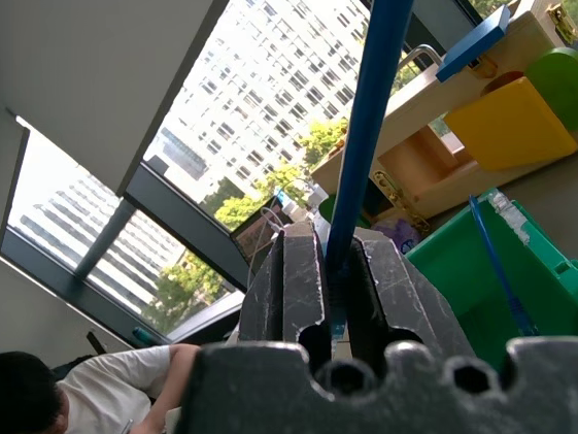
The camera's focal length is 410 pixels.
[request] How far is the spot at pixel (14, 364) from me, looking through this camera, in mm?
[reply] 975
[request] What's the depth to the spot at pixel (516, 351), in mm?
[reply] 59
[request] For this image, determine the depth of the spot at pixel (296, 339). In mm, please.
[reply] 65
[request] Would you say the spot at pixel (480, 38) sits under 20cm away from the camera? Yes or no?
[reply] no
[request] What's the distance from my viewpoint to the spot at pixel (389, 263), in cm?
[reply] 8.0
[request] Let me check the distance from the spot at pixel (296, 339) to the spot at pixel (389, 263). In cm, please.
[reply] 2.6
